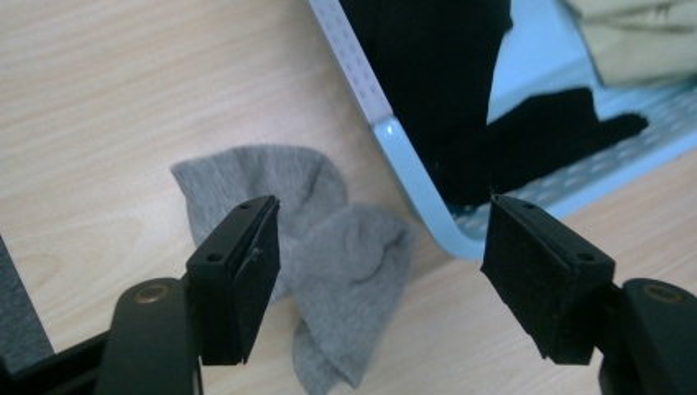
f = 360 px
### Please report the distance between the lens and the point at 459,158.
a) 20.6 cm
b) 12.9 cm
a)

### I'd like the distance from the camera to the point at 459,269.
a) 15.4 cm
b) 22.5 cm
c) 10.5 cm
b)

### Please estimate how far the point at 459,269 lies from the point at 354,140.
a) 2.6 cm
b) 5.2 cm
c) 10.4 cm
c)

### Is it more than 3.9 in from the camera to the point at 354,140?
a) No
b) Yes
b)

